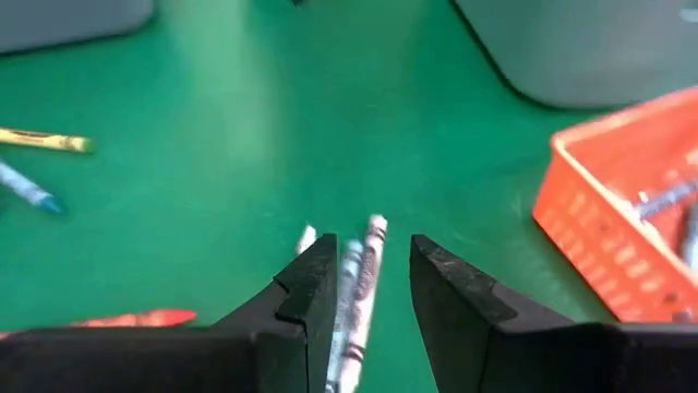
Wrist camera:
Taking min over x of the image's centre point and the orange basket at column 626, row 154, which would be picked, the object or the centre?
the centre
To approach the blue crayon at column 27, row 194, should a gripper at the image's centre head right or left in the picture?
left
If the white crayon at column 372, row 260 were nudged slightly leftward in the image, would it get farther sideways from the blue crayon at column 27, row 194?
no
